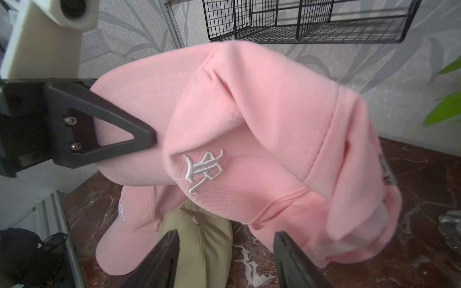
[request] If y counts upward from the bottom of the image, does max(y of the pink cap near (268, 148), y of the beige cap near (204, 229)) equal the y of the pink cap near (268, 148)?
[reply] yes
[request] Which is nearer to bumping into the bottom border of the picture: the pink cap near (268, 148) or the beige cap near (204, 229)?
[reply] the beige cap
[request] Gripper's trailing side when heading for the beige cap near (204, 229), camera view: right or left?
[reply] right
